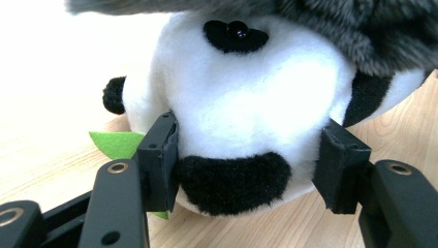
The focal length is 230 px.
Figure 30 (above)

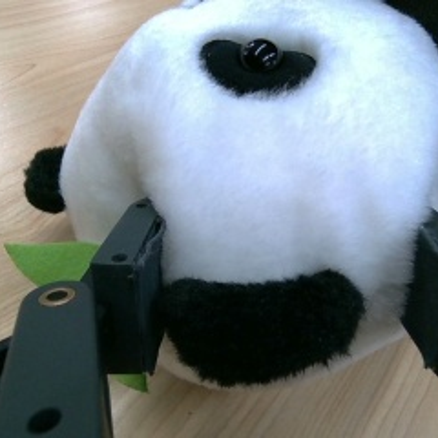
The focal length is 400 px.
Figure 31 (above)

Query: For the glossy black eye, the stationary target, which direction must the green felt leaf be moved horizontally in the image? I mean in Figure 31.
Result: Right
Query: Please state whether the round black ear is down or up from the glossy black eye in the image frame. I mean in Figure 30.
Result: Down
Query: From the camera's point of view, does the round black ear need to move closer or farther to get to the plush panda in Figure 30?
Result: Closer
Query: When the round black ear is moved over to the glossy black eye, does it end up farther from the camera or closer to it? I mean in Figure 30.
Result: Closer
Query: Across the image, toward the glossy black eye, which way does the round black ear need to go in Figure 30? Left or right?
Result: Right
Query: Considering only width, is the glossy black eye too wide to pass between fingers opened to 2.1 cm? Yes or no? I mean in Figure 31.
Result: No
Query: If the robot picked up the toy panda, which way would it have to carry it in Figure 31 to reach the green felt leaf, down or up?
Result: Down
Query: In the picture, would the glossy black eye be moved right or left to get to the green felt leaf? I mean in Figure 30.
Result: Left
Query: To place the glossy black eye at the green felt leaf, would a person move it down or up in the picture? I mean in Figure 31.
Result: Down
